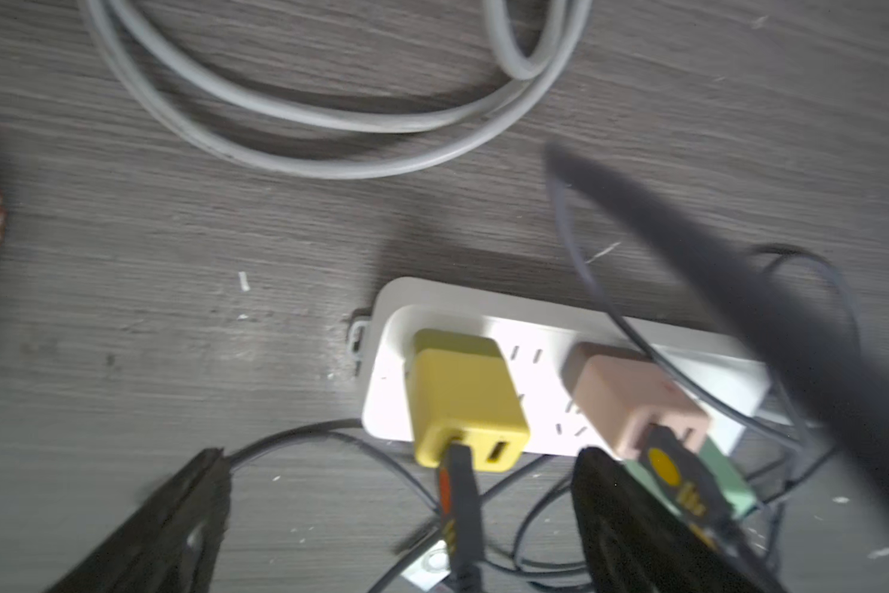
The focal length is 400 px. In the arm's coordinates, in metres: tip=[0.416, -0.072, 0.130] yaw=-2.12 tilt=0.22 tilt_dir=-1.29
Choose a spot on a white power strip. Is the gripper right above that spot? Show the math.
White power strip: at (536, 329)
Going straight down, the gripper lands at: (359, 288)
Error right in the picture ≈ 0.079 m
Error up in the picture ≈ -0.013 m
Picture right, in the arm's axes = (cos(yaw), sin(yaw)) = (cos(-2.12), sin(-2.12)) = (-0.522, -0.853)
Picture up, in the arm's axes = (-sin(yaw), cos(yaw)) = (0.853, -0.522)
Move = error right · picture right + error up · picture up = 0.079 · (-0.522, -0.853) + (-0.013) · (0.853, -0.522) = (-0.052, -0.061) m
Goal = tip + move = (0.416, -0.072) + (-0.052, -0.061) = (0.364, -0.133) m
Length of the move = √((-0.052)² + (-0.061)²) = 0.080 m
Lined up (within 0.02 m)? 0.080 ≥ 0.02, so no
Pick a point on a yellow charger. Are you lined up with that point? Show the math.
Yellow charger: at (464, 406)
Going straight down, the gripper lands at: (359, 288)
Error right in the picture ≈ 0.032 m
Error up in the picture ≈ -0.017 m
Picture right, in the arm's axes = (cos(yaw), sin(yaw)) = (cos(-2.12), sin(-2.12)) = (-0.522, -0.853)
Picture up, in the arm's axes = (-sin(yaw), cos(yaw)) = (0.853, -0.522)
Move = error right · picture right + error up · picture up = 0.032 · (-0.522, -0.853) + (-0.017) · (0.853, -0.522) = (-0.031, -0.018) m
Goal = tip + move = (0.416, -0.072) + (-0.031, -0.018) = (0.385, -0.090) m
Length of the move = √((-0.031)² + (-0.018)²) = 0.036 m
Lined up (within 0.02 m)? 0.036 ≥ 0.02, so no
